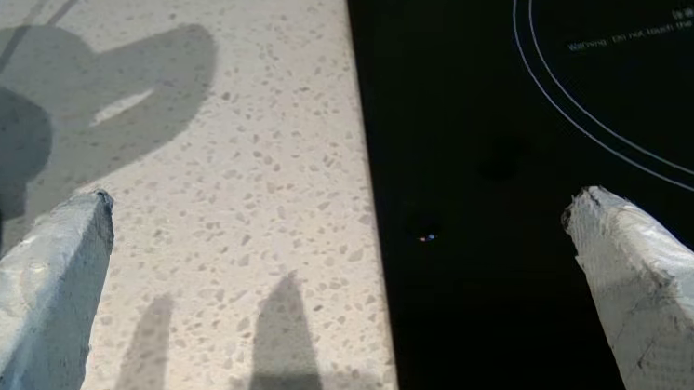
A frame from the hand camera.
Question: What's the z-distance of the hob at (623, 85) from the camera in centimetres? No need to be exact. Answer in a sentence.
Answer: The image puts the hob at (623, 85) at a depth of 22cm.

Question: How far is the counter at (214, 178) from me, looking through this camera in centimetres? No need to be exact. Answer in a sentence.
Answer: The image puts the counter at (214, 178) at a depth of 23cm.

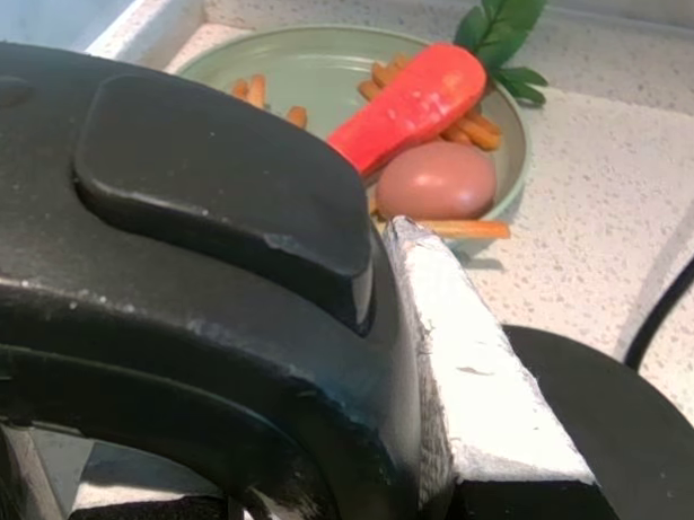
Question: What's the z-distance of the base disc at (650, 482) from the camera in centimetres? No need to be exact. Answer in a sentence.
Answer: The image puts the base disc at (650, 482) at a depth of 27cm.

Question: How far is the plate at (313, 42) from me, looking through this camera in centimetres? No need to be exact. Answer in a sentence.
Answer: The image puts the plate at (313, 42) at a depth of 45cm.

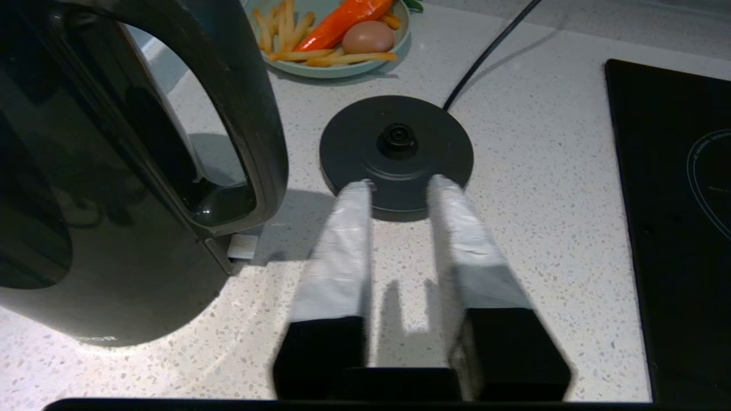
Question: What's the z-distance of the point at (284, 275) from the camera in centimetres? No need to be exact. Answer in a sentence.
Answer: The image puts the point at (284, 275) at a depth of 28cm.

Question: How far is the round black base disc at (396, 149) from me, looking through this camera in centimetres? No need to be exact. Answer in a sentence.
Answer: The image puts the round black base disc at (396, 149) at a depth of 32cm.

